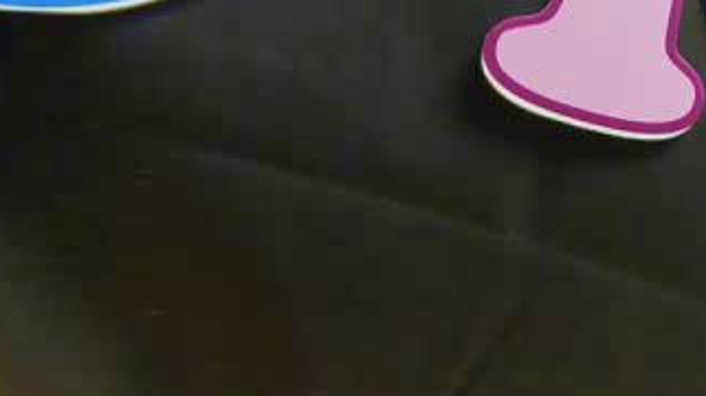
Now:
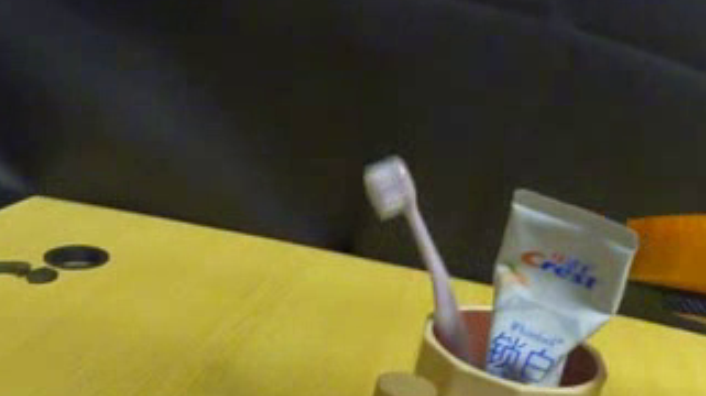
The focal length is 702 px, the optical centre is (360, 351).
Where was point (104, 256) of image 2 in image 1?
out of view
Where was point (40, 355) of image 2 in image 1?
out of view
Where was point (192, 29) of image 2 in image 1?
[50, 207]
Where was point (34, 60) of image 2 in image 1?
out of view
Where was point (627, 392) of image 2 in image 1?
out of view
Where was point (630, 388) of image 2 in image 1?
out of view
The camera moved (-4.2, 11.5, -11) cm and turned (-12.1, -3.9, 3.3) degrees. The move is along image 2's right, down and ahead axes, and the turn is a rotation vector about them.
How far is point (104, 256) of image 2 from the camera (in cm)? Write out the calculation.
Match in image 1: out of view, so can't triangulate
Estimated depth ≈ 53.6 cm
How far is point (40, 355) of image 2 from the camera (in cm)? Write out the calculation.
Match in image 1: out of view, so can't triangulate
Estimated depth ≈ 38.5 cm
